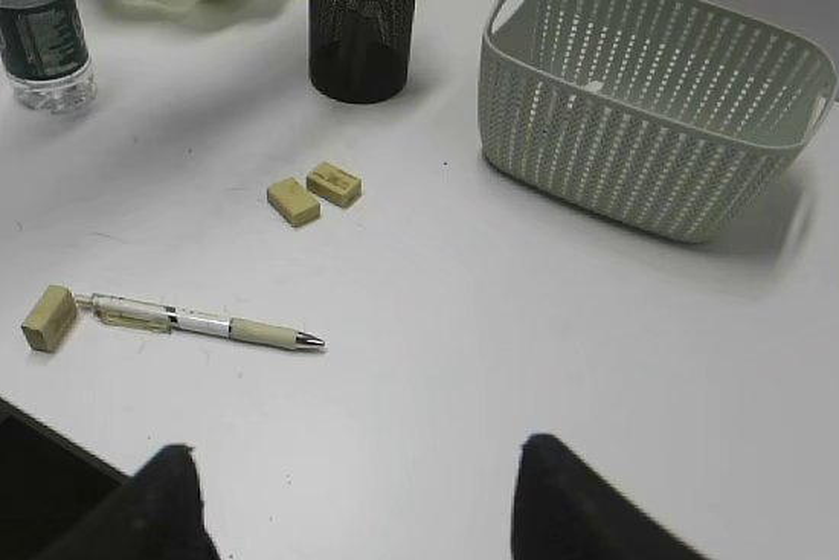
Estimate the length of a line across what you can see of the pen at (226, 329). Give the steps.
Actual size ≈ 14.5 cm
Endpoints: (78, 305), (324, 345)
Apparent size = √((324 − 78)² + (345 − 305)²) = 249 px
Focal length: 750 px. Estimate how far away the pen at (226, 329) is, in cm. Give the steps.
Depth = focal length × actual size / apparent size = 750 × 14.5 / 249 = 43.7 cm
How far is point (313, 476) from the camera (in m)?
0.375
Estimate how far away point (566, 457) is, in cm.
11.0
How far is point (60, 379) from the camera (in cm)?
40.4
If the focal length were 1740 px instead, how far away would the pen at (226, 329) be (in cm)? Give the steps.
Depth = focal length × actual size / apparent size = 1740 × 14.5 / 249 = 101.3 cm
